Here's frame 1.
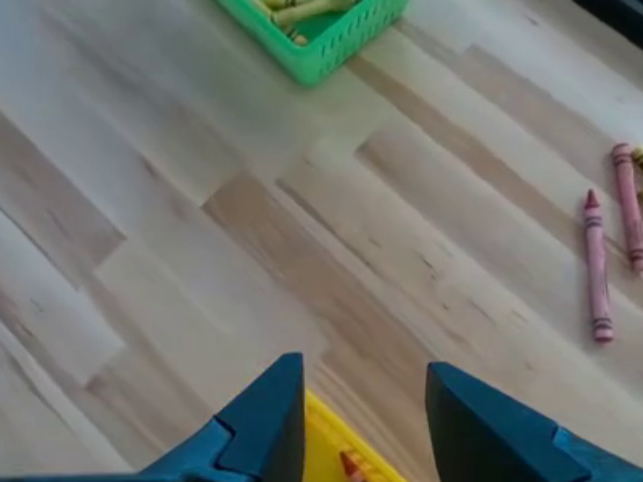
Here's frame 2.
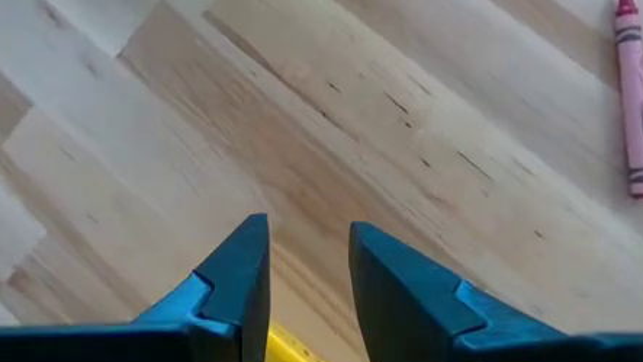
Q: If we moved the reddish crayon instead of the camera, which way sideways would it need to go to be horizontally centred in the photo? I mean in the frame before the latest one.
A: left
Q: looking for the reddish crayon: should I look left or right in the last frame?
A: right
